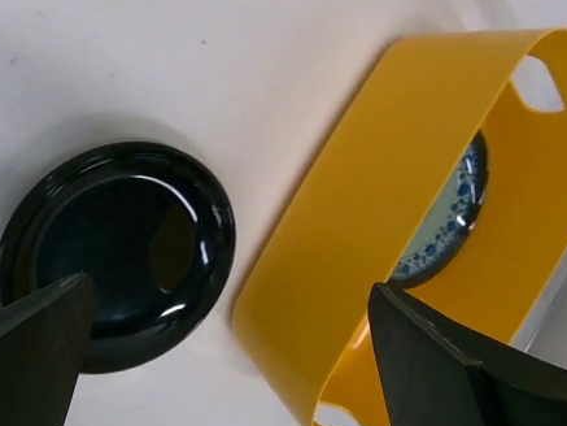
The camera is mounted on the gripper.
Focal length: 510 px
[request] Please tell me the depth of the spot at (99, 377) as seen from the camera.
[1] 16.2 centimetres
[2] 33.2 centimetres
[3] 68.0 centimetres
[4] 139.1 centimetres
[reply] 2
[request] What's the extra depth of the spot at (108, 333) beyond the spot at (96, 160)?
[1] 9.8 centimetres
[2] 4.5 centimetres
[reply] 2
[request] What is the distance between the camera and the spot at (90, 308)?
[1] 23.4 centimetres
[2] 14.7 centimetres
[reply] 2
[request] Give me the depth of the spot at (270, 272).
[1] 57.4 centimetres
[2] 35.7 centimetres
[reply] 2
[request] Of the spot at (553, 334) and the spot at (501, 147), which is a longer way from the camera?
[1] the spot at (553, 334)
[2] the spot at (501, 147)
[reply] 1
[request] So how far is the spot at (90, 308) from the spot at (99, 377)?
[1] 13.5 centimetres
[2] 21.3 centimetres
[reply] 2
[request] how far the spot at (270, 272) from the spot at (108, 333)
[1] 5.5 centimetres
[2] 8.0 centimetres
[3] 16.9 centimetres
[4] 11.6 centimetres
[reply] 4
